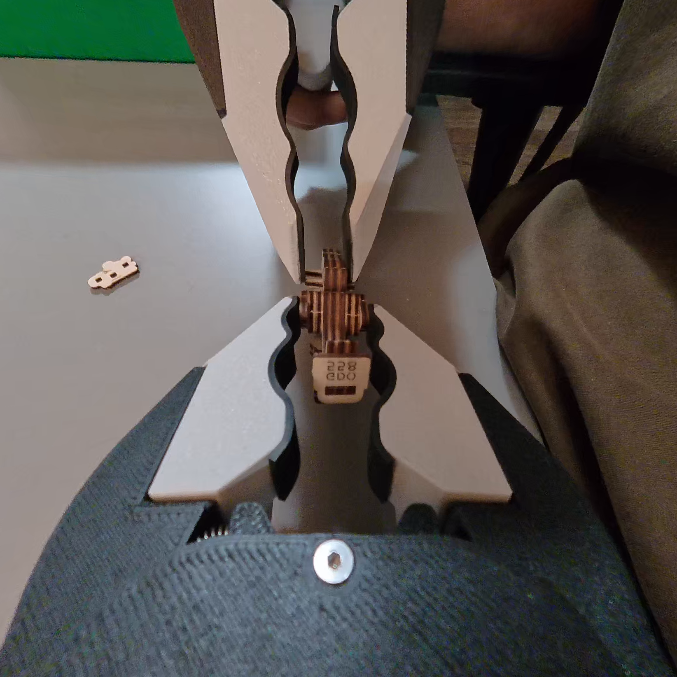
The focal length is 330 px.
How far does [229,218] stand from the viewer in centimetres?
22.2

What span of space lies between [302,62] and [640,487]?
0.710 feet

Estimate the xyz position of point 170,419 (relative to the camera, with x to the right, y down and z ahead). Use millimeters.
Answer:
(-39, 19, 79)

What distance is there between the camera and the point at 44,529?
0.141 meters

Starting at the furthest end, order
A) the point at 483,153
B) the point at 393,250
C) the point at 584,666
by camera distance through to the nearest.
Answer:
the point at 483,153, the point at 393,250, the point at 584,666

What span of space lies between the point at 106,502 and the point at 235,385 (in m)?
0.036

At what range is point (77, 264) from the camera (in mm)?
199

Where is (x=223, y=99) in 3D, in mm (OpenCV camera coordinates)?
(-40, -83, 115)

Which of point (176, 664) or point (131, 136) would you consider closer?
point (176, 664)

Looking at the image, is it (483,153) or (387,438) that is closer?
(387,438)

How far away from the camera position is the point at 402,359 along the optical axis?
3.89 inches

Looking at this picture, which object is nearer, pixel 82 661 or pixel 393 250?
pixel 82 661

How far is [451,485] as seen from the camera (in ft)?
0.213

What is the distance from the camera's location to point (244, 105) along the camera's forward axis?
11.6 centimetres

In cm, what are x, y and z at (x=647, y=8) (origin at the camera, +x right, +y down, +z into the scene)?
(13.7, -14.6, 14.5)

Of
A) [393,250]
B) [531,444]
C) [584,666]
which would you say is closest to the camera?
[584,666]

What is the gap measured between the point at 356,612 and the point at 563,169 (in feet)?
1.109

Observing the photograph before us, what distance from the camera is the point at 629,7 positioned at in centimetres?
15.4

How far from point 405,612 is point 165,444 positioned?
5.6 cm

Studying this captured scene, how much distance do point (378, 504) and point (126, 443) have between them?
116 millimetres

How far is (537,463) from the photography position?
0.228 ft

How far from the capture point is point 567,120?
0.592m

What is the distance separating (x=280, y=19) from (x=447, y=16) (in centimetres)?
19.0
